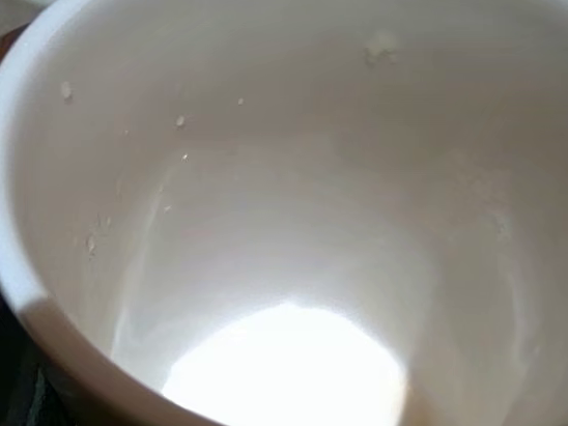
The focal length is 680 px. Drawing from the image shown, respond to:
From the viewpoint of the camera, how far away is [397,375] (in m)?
0.15

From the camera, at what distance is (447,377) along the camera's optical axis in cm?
14.1

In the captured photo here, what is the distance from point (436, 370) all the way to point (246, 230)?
51 mm

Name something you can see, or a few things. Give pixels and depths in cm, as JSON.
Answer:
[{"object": "small handleless white cup", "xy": [350, 194], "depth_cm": 14.1}]

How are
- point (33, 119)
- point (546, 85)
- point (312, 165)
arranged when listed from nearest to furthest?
point (33, 119) < point (546, 85) < point (312, 165)

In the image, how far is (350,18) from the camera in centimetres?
11.4

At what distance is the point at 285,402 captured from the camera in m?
0.15

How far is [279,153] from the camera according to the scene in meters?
0.13

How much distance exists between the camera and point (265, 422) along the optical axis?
0.14 m

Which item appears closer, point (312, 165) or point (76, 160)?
point (76, 160)

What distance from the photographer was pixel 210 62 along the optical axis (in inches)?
4.53

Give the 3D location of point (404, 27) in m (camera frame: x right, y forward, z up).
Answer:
(0.019, 0.114, 0.030)

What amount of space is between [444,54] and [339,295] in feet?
0.20

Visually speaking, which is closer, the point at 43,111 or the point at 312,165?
the point at 43,111

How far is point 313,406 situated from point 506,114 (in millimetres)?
74

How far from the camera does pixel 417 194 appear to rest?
0.443 ft

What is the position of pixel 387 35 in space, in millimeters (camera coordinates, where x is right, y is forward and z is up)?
(17, 116, 29)

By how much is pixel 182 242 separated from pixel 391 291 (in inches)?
1.86
